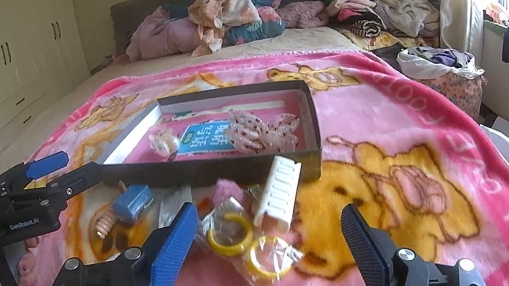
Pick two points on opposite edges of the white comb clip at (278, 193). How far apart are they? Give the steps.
True size ≈ 2.7 cm
Edge pixels: (263, 189), (295, 199)
Apparent size = sqrt((295 - 263)^2 + (199 - 189)^2) = 34 px
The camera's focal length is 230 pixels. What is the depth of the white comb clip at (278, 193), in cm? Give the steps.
Depth = focal length * true size / apparent size = 230 * 2.7 / 34 = 18.3 cm
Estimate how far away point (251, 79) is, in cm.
56.5
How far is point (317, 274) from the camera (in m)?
0.160
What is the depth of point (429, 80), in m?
1.003
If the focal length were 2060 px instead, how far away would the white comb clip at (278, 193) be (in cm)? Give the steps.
Depth = focal length * true size / apparent size = 2060 * 2.7 / 34 = 163.6 cm
